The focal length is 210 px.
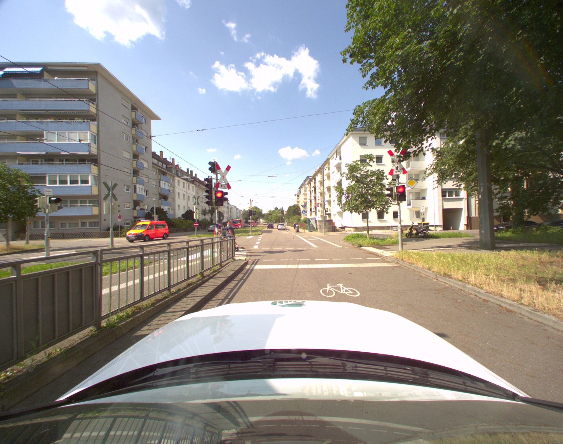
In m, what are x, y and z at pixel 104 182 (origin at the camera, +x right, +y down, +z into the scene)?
(-11.88, -2.49, 13.80)

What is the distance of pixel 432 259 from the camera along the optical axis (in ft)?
20.6

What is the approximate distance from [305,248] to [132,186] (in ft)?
118

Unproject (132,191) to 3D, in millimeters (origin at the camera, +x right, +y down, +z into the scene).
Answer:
(-25394, -4779, 34977)

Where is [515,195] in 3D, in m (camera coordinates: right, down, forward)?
(11.90, -1.28, 10.91)

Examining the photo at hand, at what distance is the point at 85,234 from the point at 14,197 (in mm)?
15456

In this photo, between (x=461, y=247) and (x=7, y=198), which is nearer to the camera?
(x=461, y=247)

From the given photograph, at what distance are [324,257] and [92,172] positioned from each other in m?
33.8

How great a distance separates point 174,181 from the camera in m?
52.5

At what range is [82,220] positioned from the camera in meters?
28.5

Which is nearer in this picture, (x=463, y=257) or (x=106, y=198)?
(x=463, y=257)

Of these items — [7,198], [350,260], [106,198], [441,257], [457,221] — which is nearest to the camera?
[441,257]

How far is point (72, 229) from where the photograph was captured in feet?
92.8

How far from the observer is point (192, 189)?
64687mm

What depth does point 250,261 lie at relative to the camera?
26.4 feet

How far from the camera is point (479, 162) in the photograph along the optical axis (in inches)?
351

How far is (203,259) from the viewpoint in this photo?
18.0 feet

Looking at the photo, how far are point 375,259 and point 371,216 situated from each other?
24911 mm

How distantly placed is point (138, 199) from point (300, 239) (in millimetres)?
30865

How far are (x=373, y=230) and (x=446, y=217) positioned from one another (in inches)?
480

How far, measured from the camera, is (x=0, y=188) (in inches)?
584

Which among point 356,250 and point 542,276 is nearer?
point 542,276

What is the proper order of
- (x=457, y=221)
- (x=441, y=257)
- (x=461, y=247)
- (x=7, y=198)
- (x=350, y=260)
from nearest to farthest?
(x=441, y=257)
(x=350, y=260)
(x=461, y=247)
(x=7, y=198)
(x=457, y=221)
